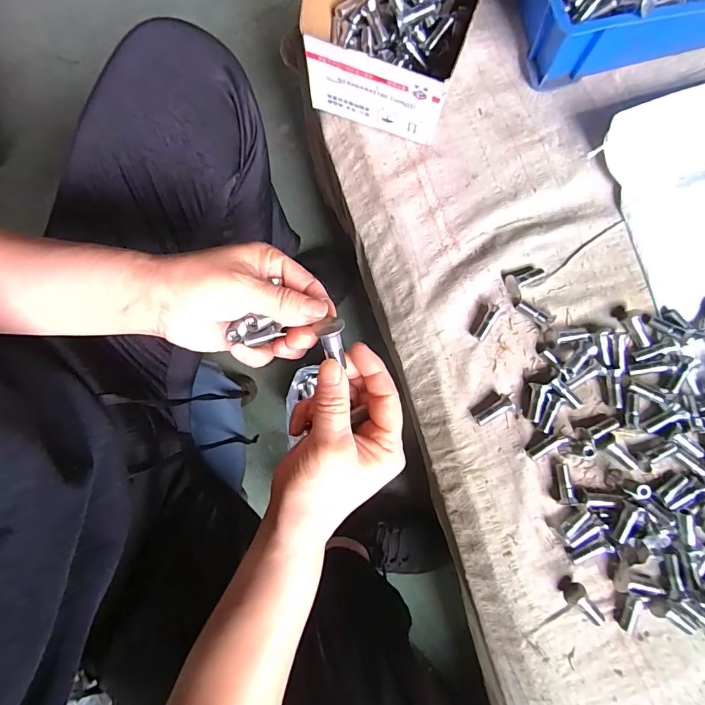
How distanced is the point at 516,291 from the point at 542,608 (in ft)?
0.945

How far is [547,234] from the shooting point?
1.295 feet

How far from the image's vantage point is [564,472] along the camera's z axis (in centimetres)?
35.8

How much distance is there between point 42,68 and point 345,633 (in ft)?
3.562

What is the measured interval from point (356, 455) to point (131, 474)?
0.201 m

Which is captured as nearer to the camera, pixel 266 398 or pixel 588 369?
pixel 588 369

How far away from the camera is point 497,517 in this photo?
0.365 m

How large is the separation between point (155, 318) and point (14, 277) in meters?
0.082

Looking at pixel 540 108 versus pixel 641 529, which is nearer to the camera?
pixel 641 529

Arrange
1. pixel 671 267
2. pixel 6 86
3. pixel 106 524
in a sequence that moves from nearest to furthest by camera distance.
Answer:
1. pixel 106 524
2. pixel 671 267
3. pixel 6 86

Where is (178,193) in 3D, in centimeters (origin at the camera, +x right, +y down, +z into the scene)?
(-15.6, -14.2, 36.1)

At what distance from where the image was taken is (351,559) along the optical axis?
509 millimetres

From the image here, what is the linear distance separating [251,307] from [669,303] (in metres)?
0.396

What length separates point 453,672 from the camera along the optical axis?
63.4 cm

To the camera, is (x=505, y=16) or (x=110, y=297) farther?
(x=505, y=16)

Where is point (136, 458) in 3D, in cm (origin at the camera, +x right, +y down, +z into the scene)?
(-17.7, 8.7, 33.0)

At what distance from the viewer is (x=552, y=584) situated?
1.183 feet

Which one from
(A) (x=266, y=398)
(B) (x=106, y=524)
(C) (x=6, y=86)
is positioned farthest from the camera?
(C) (x=6, y=86)

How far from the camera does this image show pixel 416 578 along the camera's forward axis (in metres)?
0.652

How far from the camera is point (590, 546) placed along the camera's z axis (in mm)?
355

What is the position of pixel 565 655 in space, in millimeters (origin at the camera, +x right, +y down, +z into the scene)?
(186, 265, 352)

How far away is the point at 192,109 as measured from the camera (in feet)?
1.111

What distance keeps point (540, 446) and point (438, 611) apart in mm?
431
